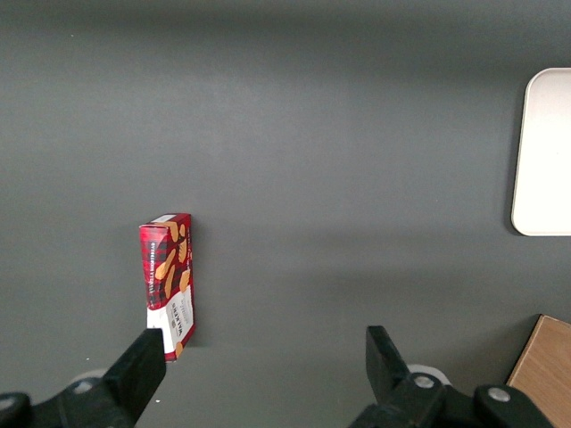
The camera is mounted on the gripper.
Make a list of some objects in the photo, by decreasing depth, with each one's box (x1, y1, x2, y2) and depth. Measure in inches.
1. white tray: [512, 68, 571, 235], 21.7 in
2. brown wooden block: [508, 315, 571, 428], 21.1 in
3. red cookie box: [139, 213, 195, 361], 18.0 in

